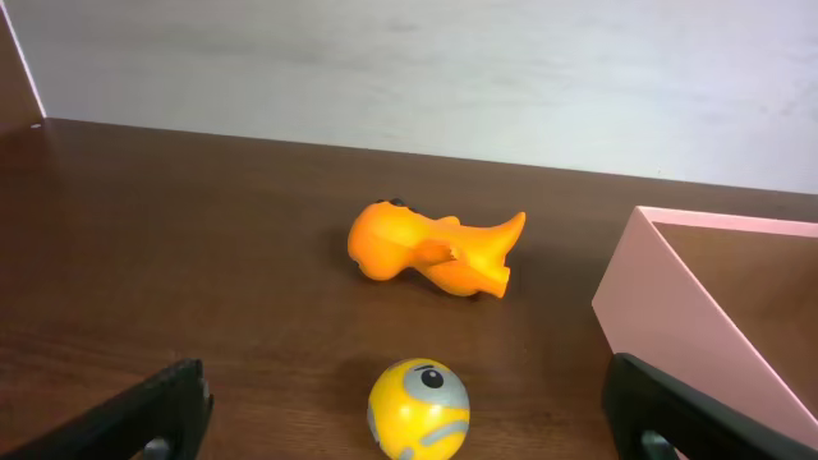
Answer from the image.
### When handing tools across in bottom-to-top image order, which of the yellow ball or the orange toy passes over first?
The yellow ball

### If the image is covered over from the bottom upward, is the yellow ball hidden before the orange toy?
Yes

